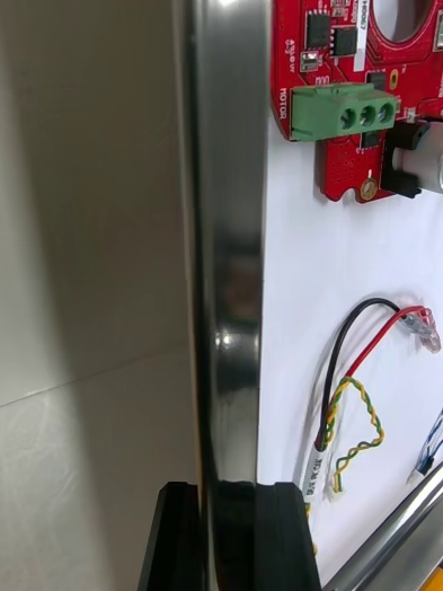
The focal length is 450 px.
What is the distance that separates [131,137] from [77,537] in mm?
117

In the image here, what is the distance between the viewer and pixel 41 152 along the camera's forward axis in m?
0.09

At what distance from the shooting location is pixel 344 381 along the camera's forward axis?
0.19 meters

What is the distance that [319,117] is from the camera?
10.6cm

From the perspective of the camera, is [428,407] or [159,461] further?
[428,407]

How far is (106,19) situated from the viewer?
0.08 m

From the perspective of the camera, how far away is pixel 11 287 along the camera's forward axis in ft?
0.31

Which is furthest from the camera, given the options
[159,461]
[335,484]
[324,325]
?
[335,484]

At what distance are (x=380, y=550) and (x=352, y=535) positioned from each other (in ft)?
0.10

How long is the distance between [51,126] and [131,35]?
2.5 cm

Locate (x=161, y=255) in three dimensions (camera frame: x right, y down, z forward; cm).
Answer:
(-1.5, -1.0, 11.3)

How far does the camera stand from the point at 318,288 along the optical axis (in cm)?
15.6

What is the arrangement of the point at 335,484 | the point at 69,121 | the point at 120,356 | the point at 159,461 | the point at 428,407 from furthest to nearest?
1. the point at 428,407
2. the point at 335,484
3. the point at 159,461
4. the point at 120,356
5. the point at 69,121

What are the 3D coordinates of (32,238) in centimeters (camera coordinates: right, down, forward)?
(-4.0, -1.2, 9.3)

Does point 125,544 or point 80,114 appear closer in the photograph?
point 80,114

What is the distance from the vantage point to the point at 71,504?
0.13 m

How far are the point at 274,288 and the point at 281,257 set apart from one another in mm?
10

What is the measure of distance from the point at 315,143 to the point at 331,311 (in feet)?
0.21

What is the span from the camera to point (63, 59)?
83 millimetres

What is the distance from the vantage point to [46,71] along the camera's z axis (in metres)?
0.08

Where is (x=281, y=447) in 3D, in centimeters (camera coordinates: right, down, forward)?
(2.5, 6.2, 18.5)

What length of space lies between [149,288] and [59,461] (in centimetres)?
5.3

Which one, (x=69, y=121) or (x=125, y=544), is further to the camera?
(x=125, y=544)
